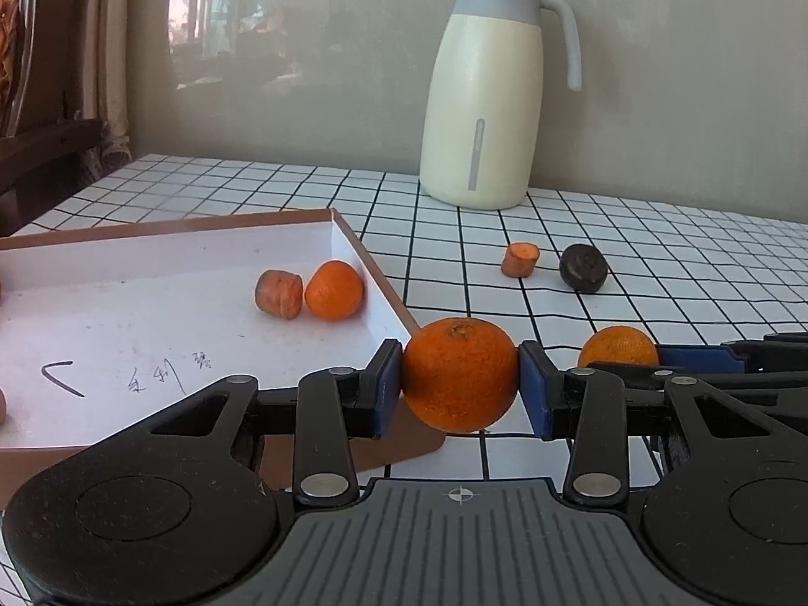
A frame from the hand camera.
When the small round orange @ 335,289 is moved to the big round orange fruit @ 460,373, does it go right or left in the photo?
right
Along the camera's axes, how far is it from the small round orange @ 335,289 to the dark brown round fruit @ 582,268 in each of left/right, up/down and forward/back? Measure in centimeters. Positive means right and up and forward.
17.7, 0.8, 9.1
right or left: where does the dark brown round fruit @ 582,268 have to go to get to the short carrot stub?
left
